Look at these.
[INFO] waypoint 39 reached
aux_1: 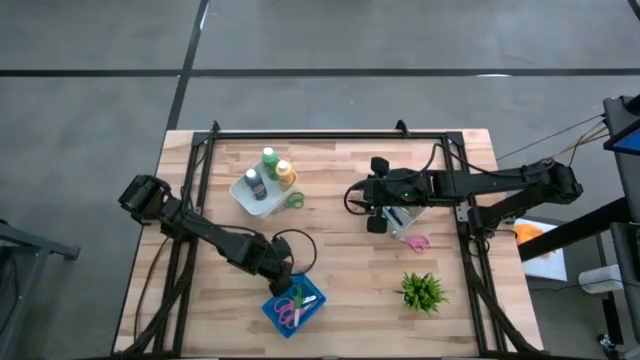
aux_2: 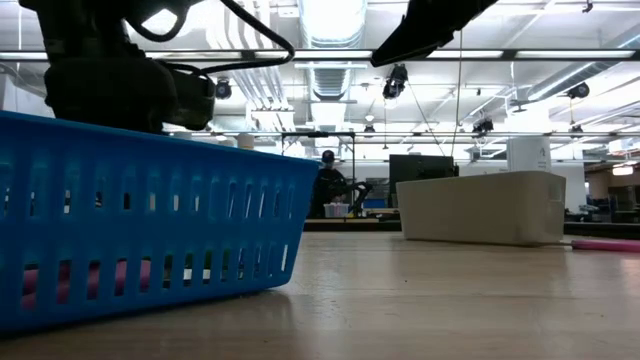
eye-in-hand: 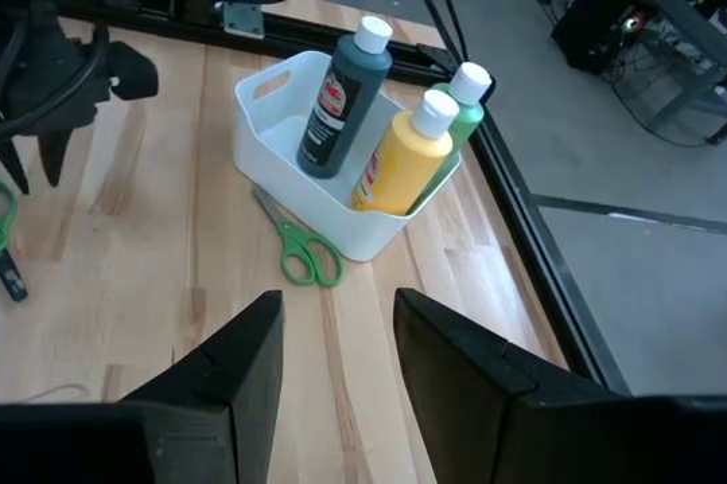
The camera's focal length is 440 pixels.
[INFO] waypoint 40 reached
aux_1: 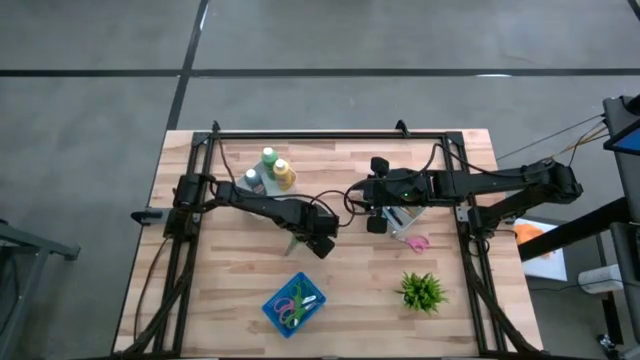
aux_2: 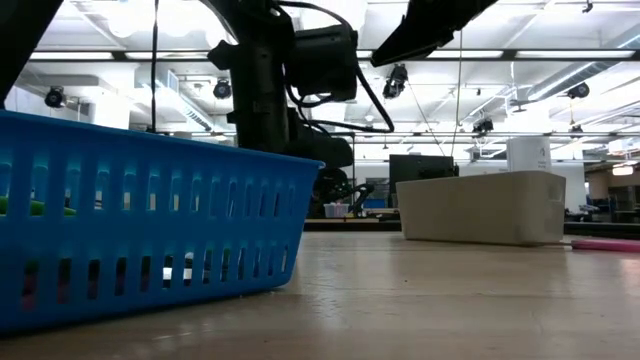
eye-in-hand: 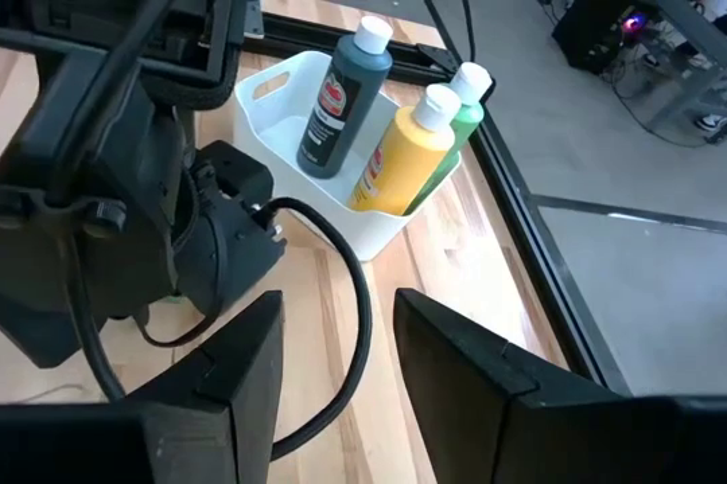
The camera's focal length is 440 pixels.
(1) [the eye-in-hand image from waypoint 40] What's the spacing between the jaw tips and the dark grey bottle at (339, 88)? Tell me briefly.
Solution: Estimated at 308 mm.
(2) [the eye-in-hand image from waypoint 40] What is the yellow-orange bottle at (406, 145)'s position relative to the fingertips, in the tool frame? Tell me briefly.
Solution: Travel 61 mm right, 10 mm up and 221 mm forward.
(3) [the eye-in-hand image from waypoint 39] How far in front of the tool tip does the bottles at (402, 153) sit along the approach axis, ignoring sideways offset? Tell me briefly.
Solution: 221 mm forward.
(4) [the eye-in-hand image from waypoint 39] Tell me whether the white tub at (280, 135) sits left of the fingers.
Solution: yes
